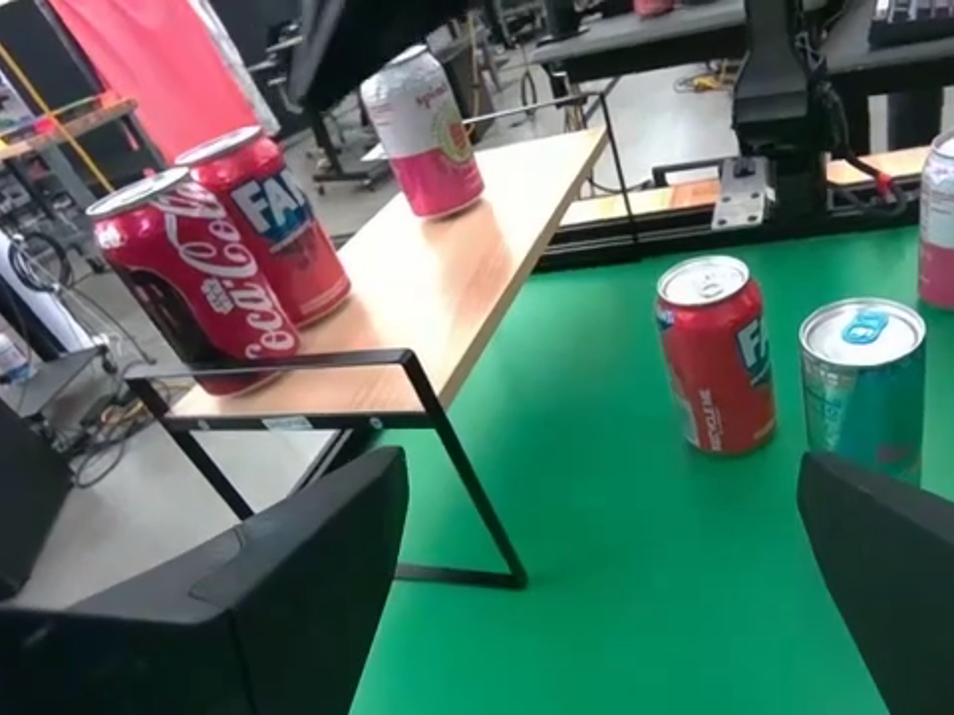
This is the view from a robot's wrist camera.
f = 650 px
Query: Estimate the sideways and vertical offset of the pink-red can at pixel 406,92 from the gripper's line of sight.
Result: Left 11.3 cm and up 8.2 cm
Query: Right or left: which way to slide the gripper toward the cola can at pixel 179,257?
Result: Left
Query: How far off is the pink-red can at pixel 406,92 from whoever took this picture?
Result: About 46.6 cm
